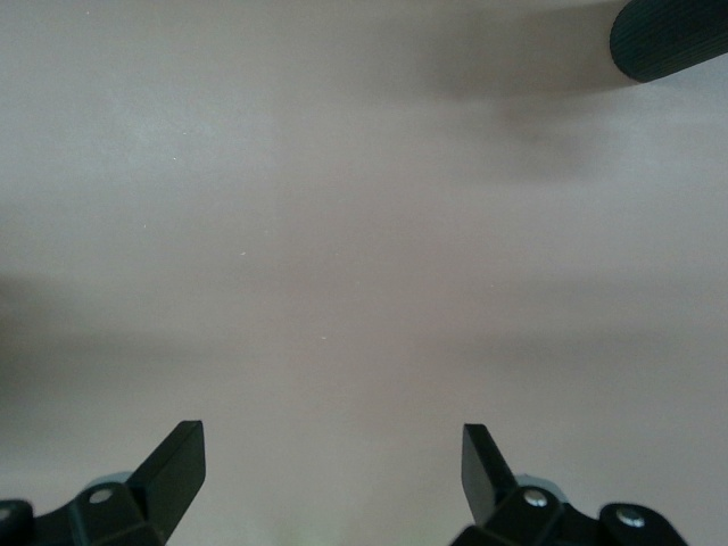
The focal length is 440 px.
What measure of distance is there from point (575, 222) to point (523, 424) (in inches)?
11.13

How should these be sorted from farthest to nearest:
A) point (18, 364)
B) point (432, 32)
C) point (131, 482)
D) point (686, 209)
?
point (18, 364) > point (686, 209) > point (432, 32) > point (131, 482)

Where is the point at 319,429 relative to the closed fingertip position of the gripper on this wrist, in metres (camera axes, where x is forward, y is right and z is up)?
(0.450, -0.056, -0.156)

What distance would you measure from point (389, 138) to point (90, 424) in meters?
0.572

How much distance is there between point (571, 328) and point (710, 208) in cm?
22.4

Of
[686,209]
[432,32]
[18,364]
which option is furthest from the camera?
[18,364]

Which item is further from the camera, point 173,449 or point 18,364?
point 18,364

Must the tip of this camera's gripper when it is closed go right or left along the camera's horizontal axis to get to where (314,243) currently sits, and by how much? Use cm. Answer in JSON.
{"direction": "left", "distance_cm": 5.6}

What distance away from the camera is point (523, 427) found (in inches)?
23.87

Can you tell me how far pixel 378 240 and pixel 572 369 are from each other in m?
0.314

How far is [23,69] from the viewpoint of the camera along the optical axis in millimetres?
529

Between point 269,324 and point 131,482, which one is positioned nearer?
point 131,482

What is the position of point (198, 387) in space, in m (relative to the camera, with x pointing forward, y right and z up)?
(0.604, -0.232, -0.155)

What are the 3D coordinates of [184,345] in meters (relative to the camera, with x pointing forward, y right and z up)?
(0.592, -0.246, -0.095)

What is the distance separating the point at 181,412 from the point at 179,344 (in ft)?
0.331

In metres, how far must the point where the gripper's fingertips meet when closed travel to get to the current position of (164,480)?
0.063

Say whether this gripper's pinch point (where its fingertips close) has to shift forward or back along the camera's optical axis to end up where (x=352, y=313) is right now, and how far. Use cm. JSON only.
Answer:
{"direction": "forward", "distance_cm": 41.6}

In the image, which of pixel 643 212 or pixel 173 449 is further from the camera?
pixel 643 212

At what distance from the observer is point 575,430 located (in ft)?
1.988

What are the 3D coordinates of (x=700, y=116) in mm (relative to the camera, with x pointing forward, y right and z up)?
(525, 401, 191)

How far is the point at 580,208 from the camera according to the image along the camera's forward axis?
0.549 metres

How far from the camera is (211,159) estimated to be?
54.5cm

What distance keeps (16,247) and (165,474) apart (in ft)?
2.006

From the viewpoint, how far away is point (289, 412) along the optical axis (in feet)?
1.998

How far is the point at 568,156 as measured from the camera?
1.761 ft

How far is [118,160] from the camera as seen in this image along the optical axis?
54.7 centimetres

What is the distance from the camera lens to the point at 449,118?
531 millimetres
